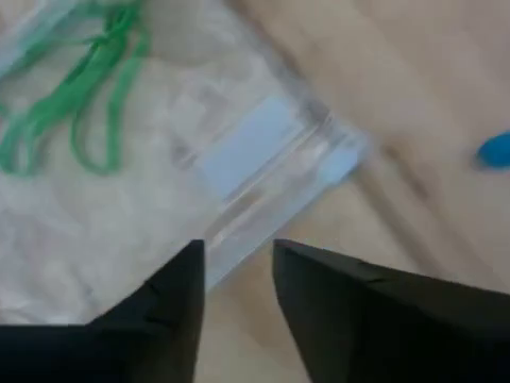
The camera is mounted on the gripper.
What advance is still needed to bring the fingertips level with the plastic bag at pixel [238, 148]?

47 mm.

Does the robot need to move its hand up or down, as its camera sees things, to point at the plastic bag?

Up.

